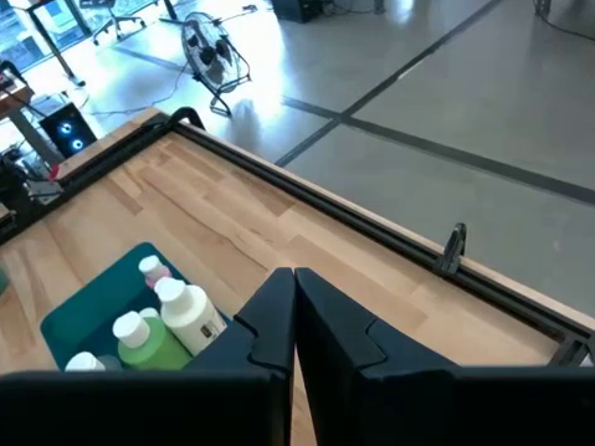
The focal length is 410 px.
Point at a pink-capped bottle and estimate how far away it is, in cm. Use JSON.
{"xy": [153, 267], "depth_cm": 51.1}
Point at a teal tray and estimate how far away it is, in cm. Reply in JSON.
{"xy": [117, 295], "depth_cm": 60.1}
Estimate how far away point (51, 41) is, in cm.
428.5
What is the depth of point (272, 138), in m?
2.47
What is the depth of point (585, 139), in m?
1.75
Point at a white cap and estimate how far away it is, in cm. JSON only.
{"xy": [131, 327], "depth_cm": 37.2}
